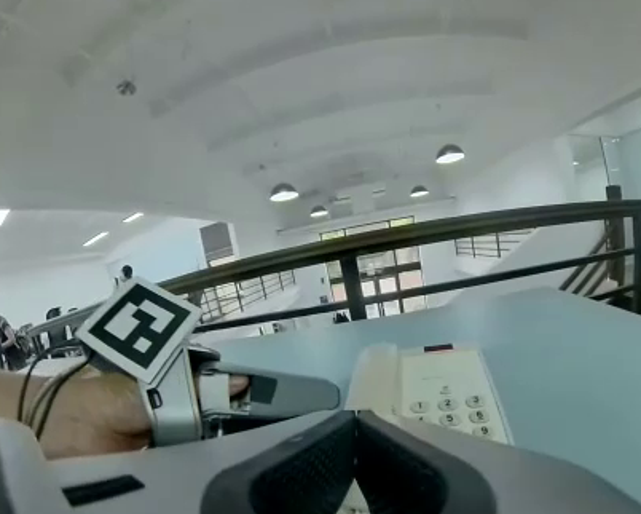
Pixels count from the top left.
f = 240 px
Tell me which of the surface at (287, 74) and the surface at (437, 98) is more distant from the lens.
The surface at (437, 98).
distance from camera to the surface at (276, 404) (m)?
0.16 m.
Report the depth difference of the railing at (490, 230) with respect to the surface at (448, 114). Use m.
-3.58 m.
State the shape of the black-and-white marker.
The marker is square.
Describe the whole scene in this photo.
A gripper's dark jaws are at the bottom of the view, in front of a cream push-button phone on a pale blue surface. At the left, a hand holds a grey device with a black-and-white square marker attached. Behind a dark railing is a large, bright white hall with hanging lamps and tall windows or glass doors.
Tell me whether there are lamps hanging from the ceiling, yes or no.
Yes, several lamps hang from the ceiling.
